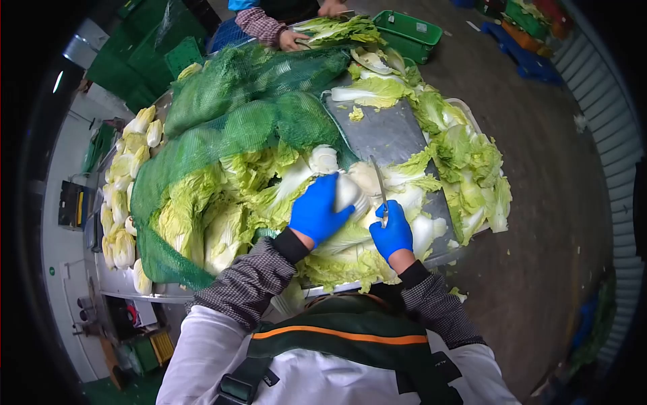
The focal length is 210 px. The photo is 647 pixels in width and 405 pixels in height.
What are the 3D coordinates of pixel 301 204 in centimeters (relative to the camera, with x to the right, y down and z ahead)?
(-6.2, -1.0, 36.1)

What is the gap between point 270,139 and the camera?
1.655ft

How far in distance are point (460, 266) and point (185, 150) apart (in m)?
1.473

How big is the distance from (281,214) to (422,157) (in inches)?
14.96

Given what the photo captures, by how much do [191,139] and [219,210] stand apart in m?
0.210

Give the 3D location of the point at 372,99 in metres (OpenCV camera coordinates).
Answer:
(0.110, -0.340, 0.564)

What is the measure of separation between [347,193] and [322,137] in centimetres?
17.4

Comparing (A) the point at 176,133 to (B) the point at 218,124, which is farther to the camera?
(A) the point at 176,133

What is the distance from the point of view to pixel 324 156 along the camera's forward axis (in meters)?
0.512

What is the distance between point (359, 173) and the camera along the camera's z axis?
0.477 metres

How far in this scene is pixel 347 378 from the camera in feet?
0.563

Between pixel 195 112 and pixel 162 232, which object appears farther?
pixel 195 112

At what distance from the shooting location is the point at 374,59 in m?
0.578

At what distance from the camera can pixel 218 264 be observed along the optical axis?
0.456 meters

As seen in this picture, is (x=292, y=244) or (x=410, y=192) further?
(x=410, y=192)

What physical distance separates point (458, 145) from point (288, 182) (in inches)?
21.41

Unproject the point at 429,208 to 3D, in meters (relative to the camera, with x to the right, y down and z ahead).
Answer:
(0.246, -0.006, 0.511)

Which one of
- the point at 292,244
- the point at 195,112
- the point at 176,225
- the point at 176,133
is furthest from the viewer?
the point at 176,133

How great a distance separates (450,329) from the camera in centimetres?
26.8

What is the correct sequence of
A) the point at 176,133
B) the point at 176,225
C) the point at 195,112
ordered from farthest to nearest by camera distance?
the point at 176,133 → the point at 195,112 → the point at 176,225

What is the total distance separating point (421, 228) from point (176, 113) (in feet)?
2.741

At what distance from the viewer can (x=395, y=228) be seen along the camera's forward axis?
36.6cm

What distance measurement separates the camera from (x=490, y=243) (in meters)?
1.067
